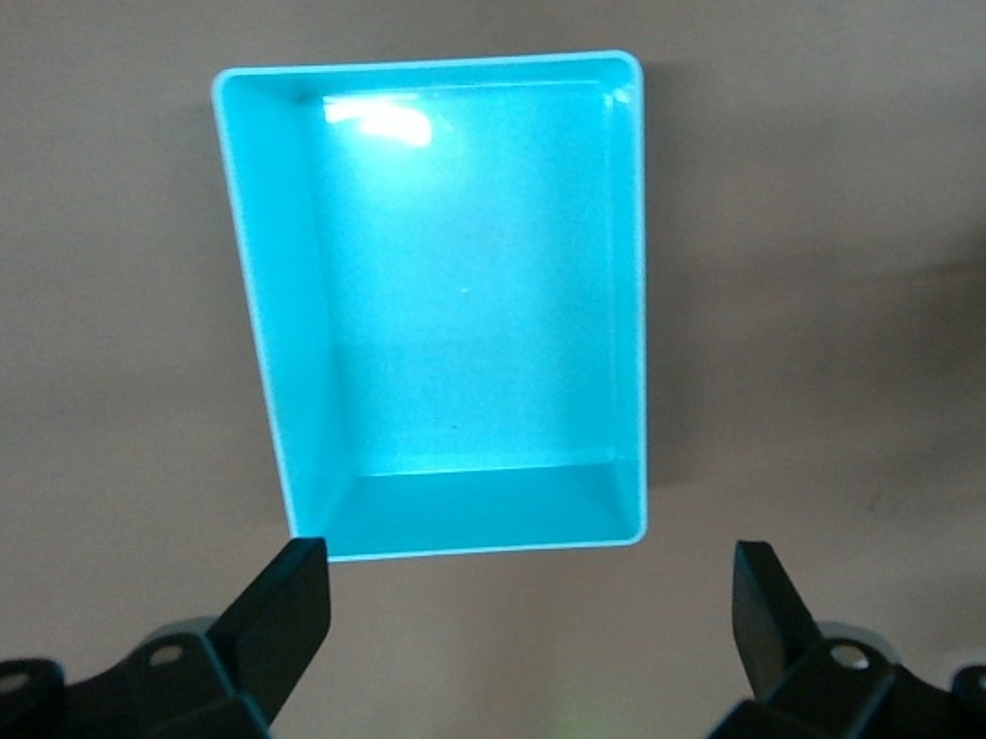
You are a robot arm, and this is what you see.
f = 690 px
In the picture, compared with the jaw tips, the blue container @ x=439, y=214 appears higher.
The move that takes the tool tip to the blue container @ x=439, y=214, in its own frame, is 9.0 cm left, 11.0 cm up and 35.5 cm forward.
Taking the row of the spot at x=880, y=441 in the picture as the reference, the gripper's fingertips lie below it.
